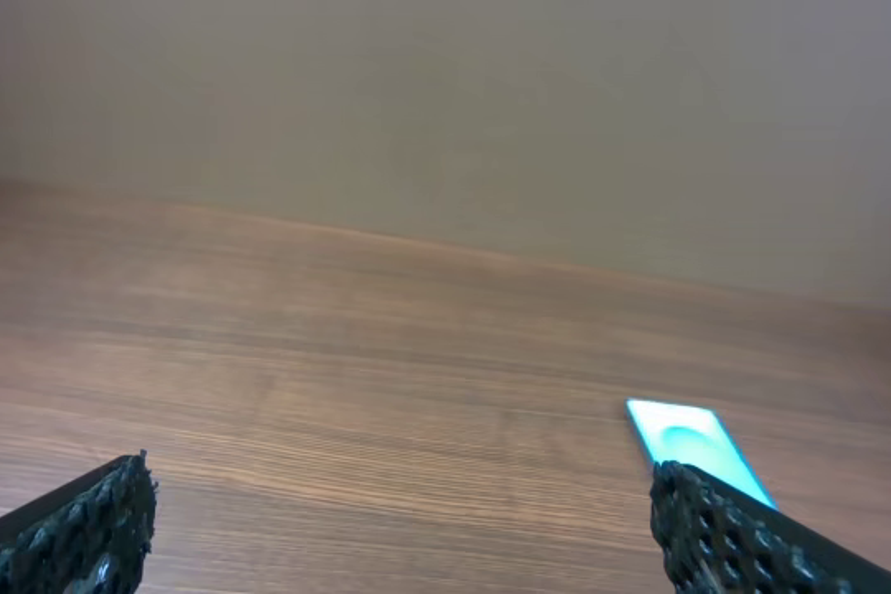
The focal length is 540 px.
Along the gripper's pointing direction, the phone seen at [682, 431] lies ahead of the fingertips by 23.3 cm.
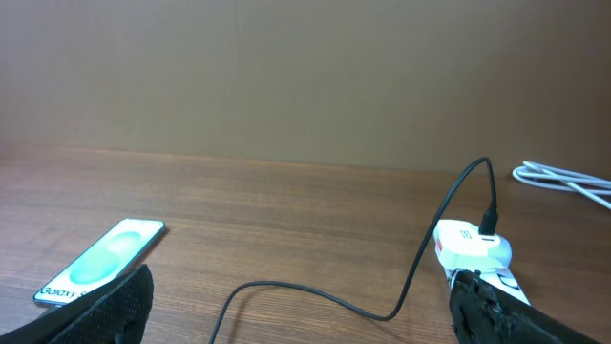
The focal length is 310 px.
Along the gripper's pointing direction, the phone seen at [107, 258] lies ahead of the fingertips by 21.5 cm.
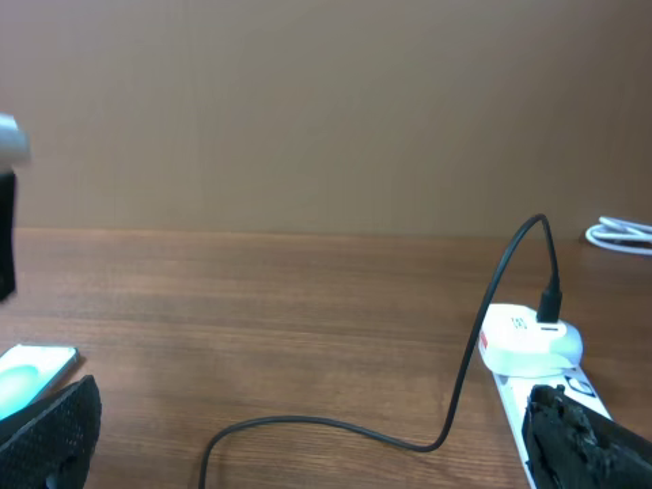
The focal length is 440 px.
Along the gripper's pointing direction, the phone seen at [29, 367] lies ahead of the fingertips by 22.4 cm.
